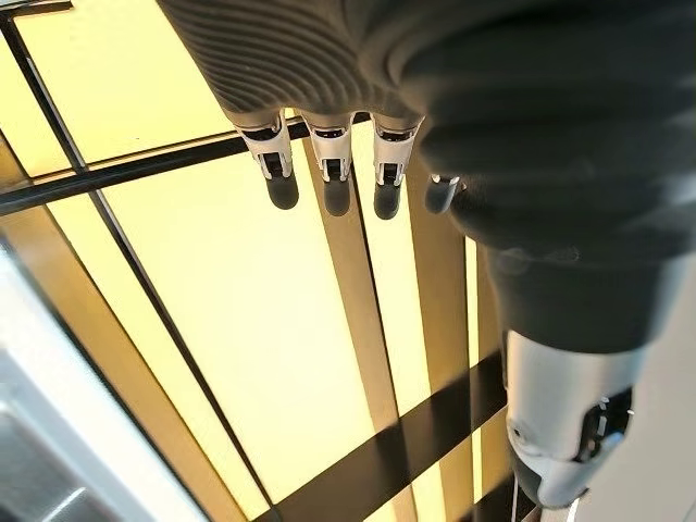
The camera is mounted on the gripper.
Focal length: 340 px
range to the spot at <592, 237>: 5.6 centimeters.
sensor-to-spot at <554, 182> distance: 5.7 centimeters.
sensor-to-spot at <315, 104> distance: 9.4 centimeters.
